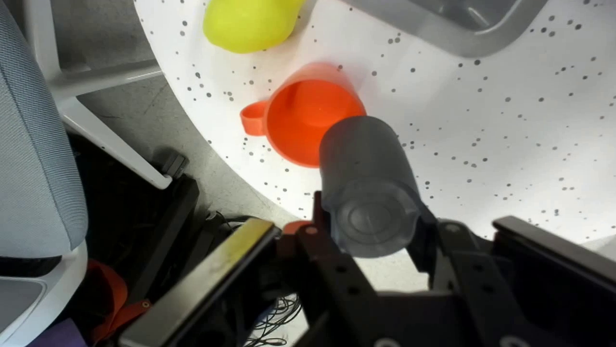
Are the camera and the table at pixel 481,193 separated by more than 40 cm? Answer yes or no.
no
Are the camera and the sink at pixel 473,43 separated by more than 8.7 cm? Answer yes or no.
yes
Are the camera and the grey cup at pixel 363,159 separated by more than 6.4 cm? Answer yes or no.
yes
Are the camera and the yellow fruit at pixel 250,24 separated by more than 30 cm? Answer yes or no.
no
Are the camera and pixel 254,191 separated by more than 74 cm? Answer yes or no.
yes
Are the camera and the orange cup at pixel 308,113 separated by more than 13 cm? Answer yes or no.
yes
